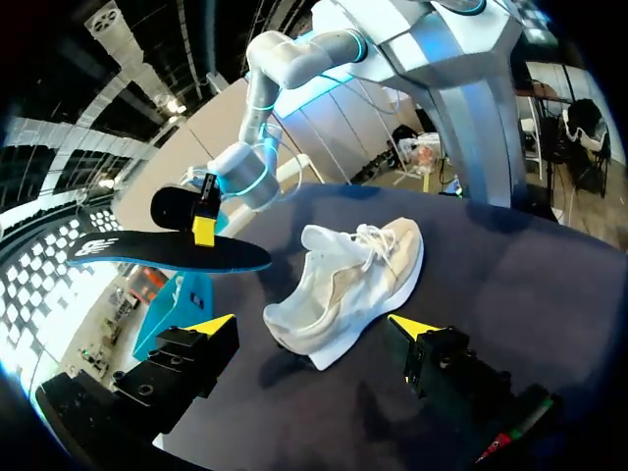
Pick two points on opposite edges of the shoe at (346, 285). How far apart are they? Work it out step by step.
Real size ≈ 14.9 cm
Endpoints: (304, 265), (394, 309)
Size in pixels = sqrt((394 - 304)^2 + (309 - 265)^2) = 100 px
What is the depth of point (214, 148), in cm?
193.6
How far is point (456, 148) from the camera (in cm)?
52.4
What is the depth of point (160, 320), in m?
0.66
